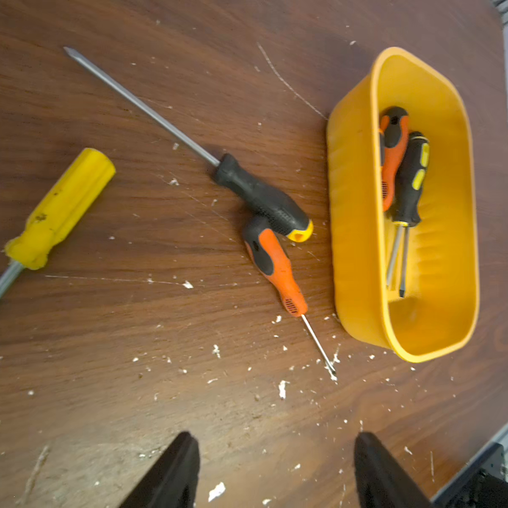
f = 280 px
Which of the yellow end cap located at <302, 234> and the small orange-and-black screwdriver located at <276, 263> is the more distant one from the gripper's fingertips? the yellow end cap
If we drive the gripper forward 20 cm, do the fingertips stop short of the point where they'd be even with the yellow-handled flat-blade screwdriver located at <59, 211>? no
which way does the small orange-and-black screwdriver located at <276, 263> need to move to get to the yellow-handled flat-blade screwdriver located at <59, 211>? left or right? left
